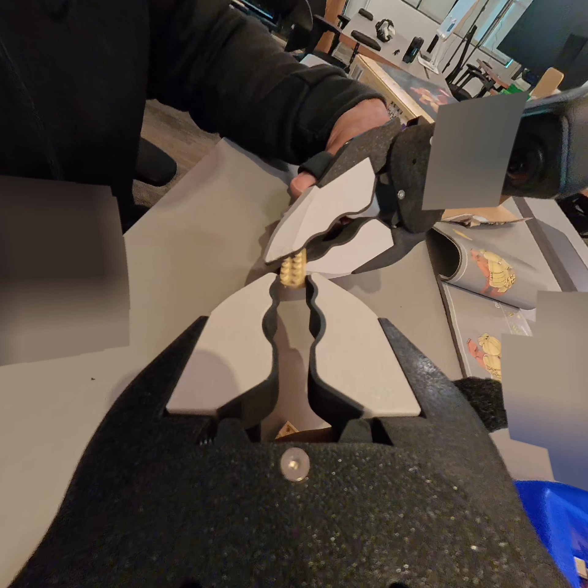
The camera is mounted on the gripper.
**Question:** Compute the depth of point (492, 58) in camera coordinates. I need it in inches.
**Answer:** 164.4 inches.

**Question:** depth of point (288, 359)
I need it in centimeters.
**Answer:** 18.6 centimeters.

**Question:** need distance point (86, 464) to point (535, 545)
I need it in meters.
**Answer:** 0.087 meters.

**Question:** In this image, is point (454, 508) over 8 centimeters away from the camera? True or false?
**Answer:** False.

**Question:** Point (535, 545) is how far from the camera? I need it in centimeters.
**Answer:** 4.3 centimeters.

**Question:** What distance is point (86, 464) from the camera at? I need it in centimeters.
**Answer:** 5.2 centimeters.

